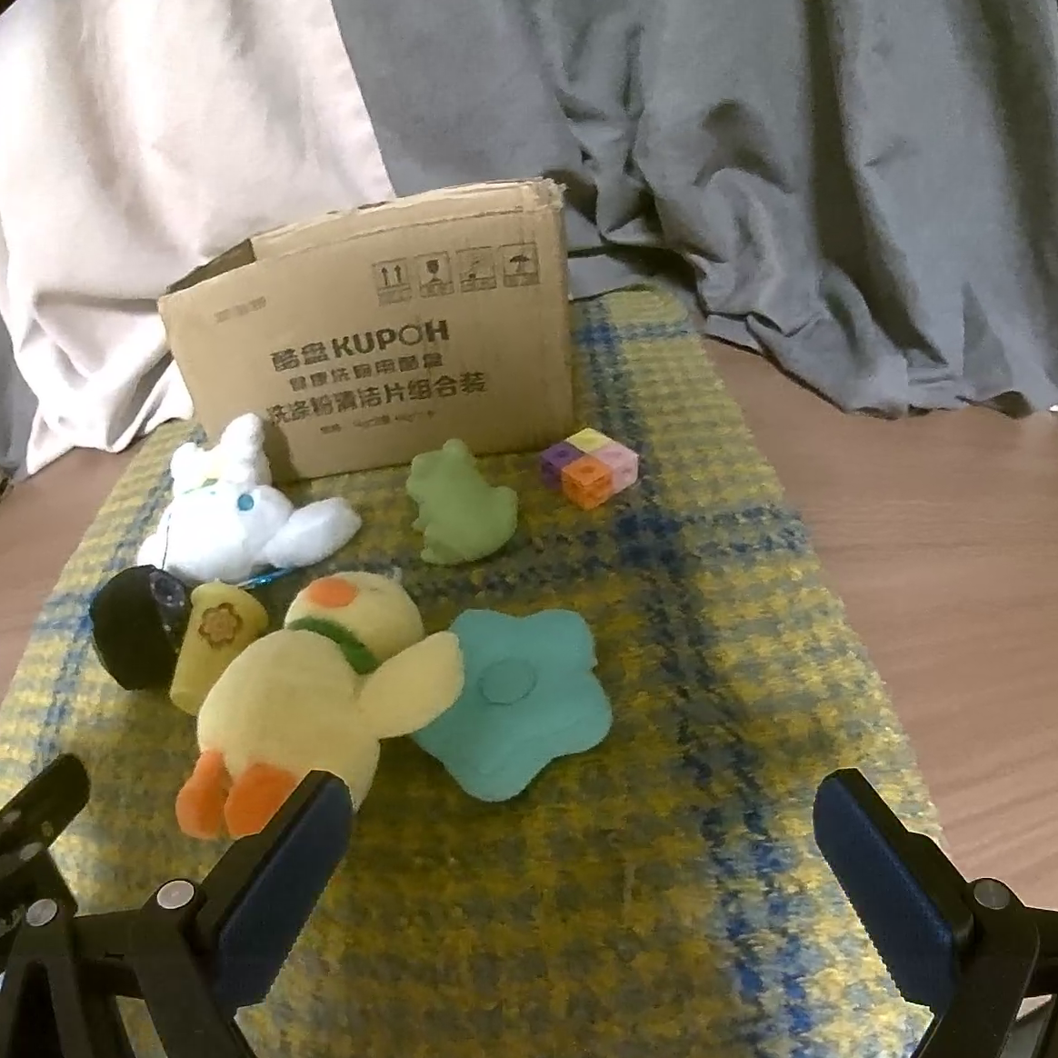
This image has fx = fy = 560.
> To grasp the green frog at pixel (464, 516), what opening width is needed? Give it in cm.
4.9
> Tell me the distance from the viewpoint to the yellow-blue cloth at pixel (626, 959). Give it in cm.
15.8
